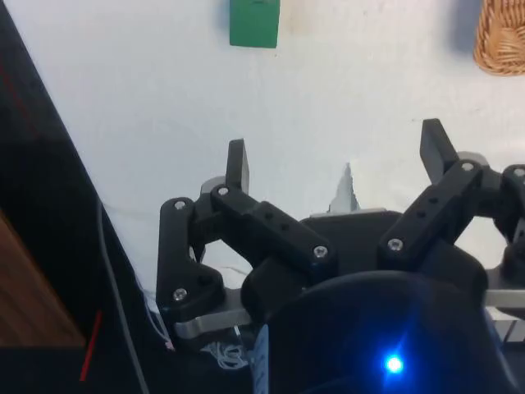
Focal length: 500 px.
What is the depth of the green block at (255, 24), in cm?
50.0
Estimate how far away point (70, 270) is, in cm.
141.6
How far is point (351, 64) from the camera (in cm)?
58.5
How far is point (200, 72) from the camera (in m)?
0.599
